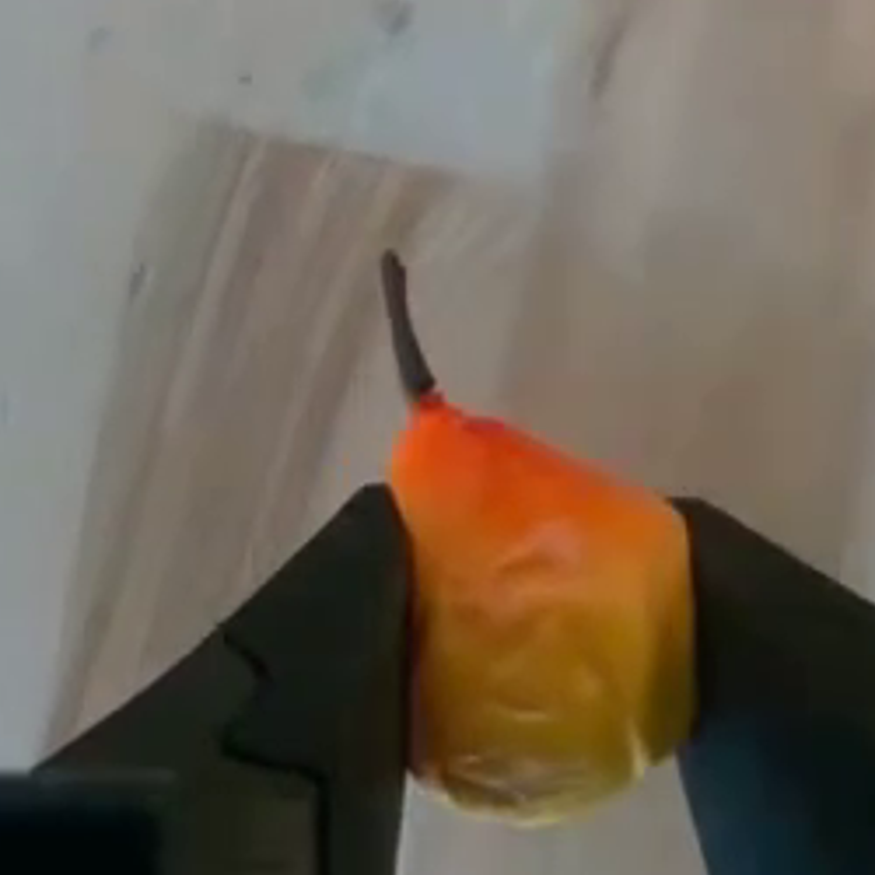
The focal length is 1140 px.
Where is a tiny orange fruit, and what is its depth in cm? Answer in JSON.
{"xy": [526, 645], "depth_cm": 8.9}
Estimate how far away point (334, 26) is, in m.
0.13
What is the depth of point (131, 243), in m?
0.13
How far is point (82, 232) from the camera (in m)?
0.13
